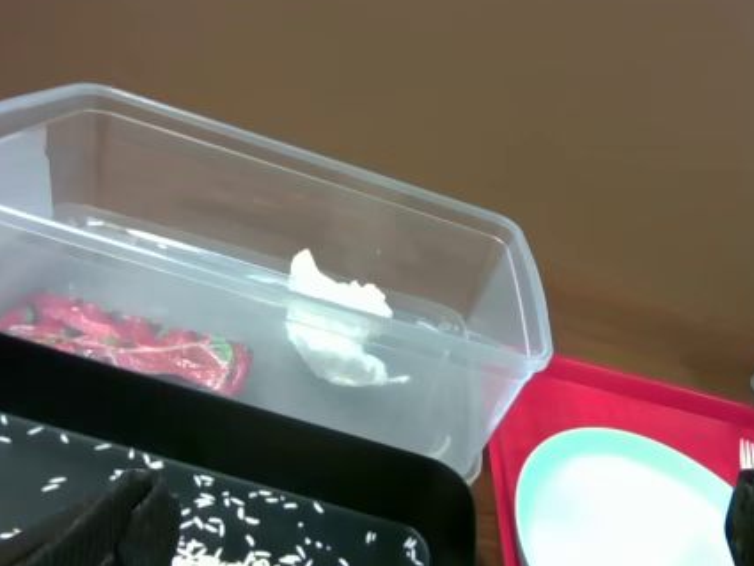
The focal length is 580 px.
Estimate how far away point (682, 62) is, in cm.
54.5
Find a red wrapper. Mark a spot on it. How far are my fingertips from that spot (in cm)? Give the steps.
Where the fingertips would meet: at (448, 500), depth: about 9.5 cm
Red wrapper: at (68, 323), depth: about 30.6 cm
Forward = object depth - fingertip depth = 30.6 - 9.5 = 21.1 cm
Right of the fingertips: about -20.6 cm
Down from the fingertips: about -1.9 cm
Total distance = sqrt(forward^2 + right^2 + down^2) = sqrt(21.1^2 + (-20.6)^2 + (-1.9)^2) = 29.5 cm
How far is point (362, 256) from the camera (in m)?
0.438
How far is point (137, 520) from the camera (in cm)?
8.4
